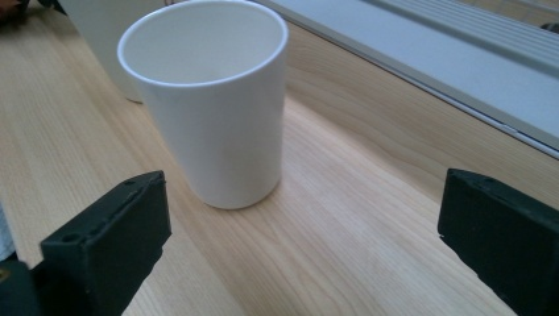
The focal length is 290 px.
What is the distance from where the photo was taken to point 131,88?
23.7cm

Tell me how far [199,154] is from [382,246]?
12.1 cm

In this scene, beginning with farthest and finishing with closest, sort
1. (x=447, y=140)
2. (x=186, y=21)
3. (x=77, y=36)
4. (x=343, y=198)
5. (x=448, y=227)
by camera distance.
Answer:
(x=77, y=36)
(x=447, y=140)
(x=343, y=198)
(x=186, y=21)
(x=448, y=227)

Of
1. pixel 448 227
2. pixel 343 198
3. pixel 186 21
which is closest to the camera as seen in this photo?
pixel 448 227

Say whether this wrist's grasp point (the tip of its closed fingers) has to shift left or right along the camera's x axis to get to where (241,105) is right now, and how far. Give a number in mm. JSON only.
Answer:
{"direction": "left", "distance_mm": 24}

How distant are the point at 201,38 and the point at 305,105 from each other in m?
0.11

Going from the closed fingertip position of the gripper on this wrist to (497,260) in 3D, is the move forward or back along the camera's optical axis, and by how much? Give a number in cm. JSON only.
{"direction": "back", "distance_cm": 4.3}

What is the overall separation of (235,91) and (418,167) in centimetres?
15.5

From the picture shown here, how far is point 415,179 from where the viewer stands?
0.20 metres

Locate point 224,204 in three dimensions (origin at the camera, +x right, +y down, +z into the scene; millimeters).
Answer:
(-34, 29, 182)

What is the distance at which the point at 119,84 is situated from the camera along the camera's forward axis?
0.790ft

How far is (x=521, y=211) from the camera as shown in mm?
63

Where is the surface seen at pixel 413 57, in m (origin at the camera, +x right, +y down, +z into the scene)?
(0.123, -0.093, 0.260)

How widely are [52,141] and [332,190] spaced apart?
221mm

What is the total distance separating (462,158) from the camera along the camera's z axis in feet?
0.70

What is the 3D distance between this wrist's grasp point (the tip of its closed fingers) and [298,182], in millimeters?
89

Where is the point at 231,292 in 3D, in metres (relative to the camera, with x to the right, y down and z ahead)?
(-0.026, 0.074, 0.156)

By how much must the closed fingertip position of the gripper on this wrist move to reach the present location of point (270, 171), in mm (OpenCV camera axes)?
(-14, 0, 63)

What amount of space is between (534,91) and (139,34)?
28.8 cm

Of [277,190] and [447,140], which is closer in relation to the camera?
[277,190]

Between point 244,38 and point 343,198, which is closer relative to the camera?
point 244,38

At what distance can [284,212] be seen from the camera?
0.19 m

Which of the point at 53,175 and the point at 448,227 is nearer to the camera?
the point at 448,227

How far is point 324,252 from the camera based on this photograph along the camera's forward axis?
17.1cm

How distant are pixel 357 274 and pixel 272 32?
141 mm

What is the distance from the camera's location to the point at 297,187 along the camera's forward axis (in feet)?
0.65

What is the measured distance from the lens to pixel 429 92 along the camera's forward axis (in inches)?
10.07
